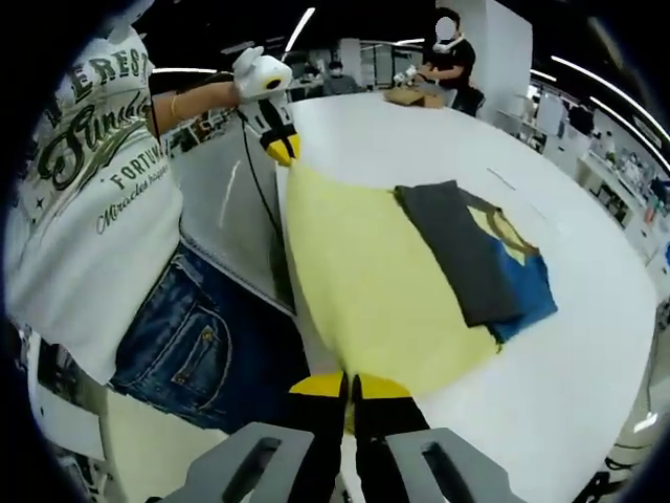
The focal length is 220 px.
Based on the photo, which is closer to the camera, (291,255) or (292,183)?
(292,183)

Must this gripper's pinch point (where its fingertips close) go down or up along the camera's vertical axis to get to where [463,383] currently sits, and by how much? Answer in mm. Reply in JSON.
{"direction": "down", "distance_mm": 70}

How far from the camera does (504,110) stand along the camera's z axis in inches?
65.24

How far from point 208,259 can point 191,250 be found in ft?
0.074

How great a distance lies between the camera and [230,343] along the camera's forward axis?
0.190 metres

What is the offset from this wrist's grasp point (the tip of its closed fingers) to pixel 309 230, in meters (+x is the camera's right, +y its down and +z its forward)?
(-0.048, -0.094, 0.092)

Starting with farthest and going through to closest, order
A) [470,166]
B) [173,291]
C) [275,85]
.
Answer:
[470,166] → [275,85] → [173,291]

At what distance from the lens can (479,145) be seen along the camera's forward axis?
0.610 metres

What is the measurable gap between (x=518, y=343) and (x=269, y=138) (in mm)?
440

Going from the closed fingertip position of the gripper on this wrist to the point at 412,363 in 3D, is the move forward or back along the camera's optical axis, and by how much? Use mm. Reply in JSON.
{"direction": "forward", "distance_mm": 71}

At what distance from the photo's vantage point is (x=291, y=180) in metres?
0.264

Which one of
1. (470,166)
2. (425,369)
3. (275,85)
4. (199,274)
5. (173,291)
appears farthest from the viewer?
(470,166)

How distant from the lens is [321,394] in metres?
0.085

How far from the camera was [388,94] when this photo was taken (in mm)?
1127

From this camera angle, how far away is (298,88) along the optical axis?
346.6 cm

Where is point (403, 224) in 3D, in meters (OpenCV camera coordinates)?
(0.090, -0.067, 0.332)

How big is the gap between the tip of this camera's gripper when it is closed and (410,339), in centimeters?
10.4

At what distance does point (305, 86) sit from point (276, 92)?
4810 mm

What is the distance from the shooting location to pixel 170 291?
13.5 cm

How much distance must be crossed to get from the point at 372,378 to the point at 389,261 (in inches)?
7.50

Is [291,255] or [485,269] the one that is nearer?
[485,269]

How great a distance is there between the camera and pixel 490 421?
0.525 feet

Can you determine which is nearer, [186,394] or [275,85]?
[186,394]

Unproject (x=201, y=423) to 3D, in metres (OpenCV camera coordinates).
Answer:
(-0.185, 0.200, 0.187)

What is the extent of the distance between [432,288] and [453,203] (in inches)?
8.23

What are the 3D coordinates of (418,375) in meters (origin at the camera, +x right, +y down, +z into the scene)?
(0.072, 0.106, 0.193)

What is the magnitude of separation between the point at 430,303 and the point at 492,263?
0.440ft
